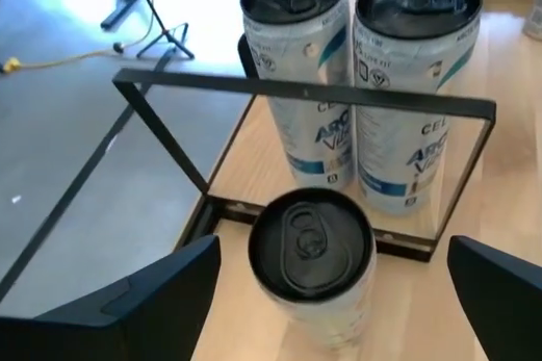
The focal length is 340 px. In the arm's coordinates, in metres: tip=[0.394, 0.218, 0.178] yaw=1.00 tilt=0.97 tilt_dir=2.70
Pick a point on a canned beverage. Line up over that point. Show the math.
Canned beverage: pixel (311, 243)
Spot straight below the gripper: (338, 281)
Gap right in the image ≈ -0.010 m
Gap up in the image ≈ 0.016 m
Image right, in the arm's axes = (cos(yaw), sin(yaw)) = (cos(1.00), sin(1.00)) = (0.540, 0.841)
Image up, in the arm's axes = (-sin(yaw), cos(yaw)) = (-0.841, 0.540)
Move = gap right × image right + gap up × image up = -0.010 × (0.540, 0.841) + 0.016 × (-0.841, 0.540) = (-0.019, 0.000) m
Target = tip + move = (0.394, 0.218) + (-0.019, 0.000) = (0.375, 0.218) m
Length of the move = √((-0.019)² + 0.000²) = 0.019 m
Already lined up (within 0.02 m)? 0.019 < 0.02, so yes
